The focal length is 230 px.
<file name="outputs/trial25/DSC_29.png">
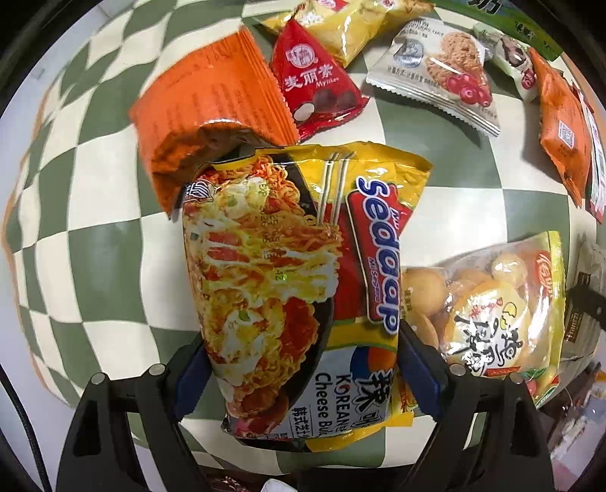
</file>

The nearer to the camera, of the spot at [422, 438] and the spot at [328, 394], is the spot at [328, 394].
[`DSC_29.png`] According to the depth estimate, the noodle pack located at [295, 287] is 8.5cm from the camera.
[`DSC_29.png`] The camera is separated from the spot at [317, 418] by 8.4cm.
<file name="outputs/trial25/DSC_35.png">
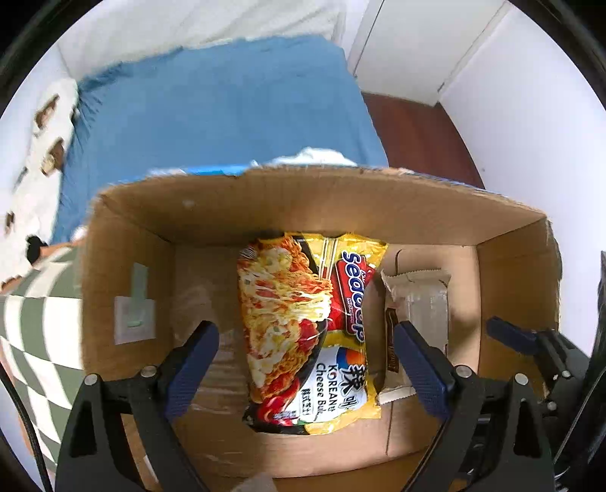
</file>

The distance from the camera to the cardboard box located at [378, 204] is 11.7cm.
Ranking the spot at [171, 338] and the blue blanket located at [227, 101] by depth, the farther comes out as the blue blanket located at [227, 101].
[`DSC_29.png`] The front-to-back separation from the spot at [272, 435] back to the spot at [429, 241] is 5.6cm.
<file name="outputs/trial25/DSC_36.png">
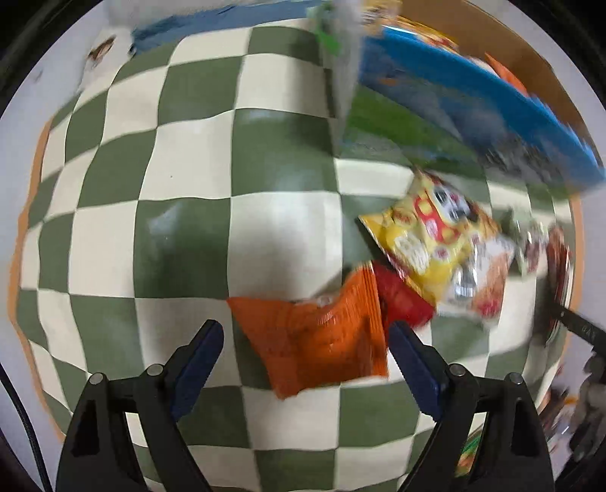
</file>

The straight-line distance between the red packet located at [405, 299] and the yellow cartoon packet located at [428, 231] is 5.1cm.
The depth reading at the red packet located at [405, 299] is 14.0cm.
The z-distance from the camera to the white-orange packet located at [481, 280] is 15.0cm.
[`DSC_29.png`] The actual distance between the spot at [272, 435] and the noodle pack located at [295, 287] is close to 7.1cm.
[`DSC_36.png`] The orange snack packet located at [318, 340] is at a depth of 13.3cm.
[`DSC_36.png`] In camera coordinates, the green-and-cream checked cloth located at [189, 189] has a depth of 14.8cm.
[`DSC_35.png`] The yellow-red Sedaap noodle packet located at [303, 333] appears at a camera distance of 13.8cm.
